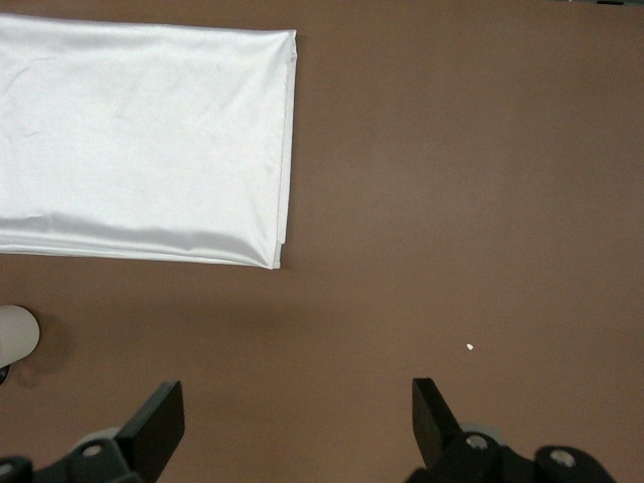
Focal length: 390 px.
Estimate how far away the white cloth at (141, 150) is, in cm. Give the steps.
Real size ~ 34.9 cm
Edges: (136, 258), (149, 24)
Apparent size = sqrt((149 - 136)**2 + (258 - 24)**2) = 234 px
Depth = focal length * real size / apparent size = 390 * 34.9 / 234 = 58.2 cm
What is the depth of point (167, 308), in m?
0.60
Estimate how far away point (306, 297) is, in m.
0.59
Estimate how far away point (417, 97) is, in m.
0.57
